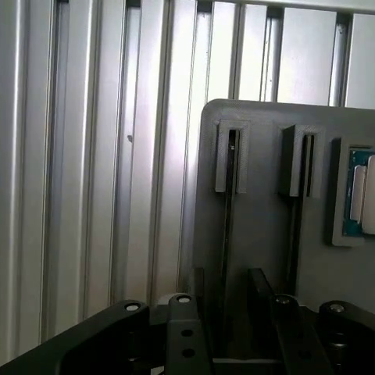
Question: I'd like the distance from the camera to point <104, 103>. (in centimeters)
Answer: 18.0

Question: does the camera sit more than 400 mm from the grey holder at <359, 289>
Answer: No

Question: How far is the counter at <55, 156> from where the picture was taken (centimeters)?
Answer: 18.3

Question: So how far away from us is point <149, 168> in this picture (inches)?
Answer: 7.1

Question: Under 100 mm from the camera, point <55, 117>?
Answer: No

